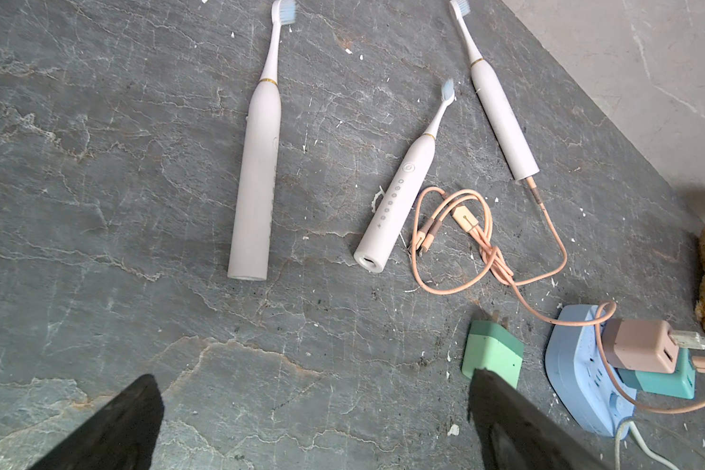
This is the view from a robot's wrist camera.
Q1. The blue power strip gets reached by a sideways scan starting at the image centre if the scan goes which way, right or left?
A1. right

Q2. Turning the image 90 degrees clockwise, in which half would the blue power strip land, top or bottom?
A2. bottom

